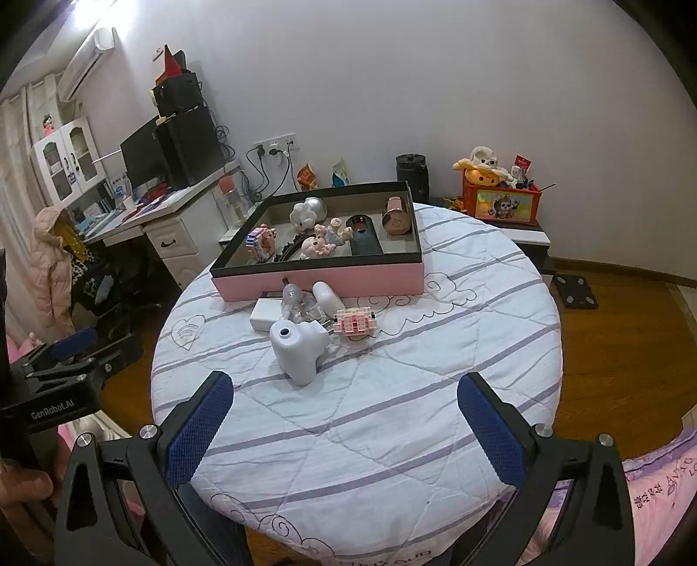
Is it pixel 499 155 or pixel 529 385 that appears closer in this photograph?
pixel 529 385

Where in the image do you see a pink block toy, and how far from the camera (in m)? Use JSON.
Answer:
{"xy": [355, 322], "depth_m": 0.260}

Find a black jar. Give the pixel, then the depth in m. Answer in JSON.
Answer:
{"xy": [412, 172], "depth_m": 1.000}

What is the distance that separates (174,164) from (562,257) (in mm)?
2120

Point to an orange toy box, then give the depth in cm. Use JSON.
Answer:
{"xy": [501, 205], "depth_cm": 90.1}

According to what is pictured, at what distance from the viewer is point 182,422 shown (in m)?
0.070

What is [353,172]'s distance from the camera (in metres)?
1.205

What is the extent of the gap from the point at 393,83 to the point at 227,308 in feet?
3.675

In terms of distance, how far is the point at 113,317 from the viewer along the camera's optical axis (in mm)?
1555

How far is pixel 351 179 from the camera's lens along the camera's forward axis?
1.233 metres

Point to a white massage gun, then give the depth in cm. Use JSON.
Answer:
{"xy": [299, 348], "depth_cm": 23.6}

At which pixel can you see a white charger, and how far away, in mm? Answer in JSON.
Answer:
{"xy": [266, 314], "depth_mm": 310}

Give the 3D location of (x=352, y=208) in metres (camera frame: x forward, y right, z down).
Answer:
(0.487, 0.016, -0.170)

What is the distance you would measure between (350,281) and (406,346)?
4.05 inches

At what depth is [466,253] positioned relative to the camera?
352 millimetres

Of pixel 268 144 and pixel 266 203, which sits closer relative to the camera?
pixel 266 203

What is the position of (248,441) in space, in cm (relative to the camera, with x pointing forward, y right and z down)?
(21.5, -8.9, 13.3)

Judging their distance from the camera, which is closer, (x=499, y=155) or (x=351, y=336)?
(x=351, y=336)

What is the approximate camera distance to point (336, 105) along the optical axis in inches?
38.66

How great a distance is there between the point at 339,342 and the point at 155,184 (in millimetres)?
1821

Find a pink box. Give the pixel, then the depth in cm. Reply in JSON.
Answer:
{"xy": [349, 279], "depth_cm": 31.6}

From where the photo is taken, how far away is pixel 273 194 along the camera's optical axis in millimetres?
1371

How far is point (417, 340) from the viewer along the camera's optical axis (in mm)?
269
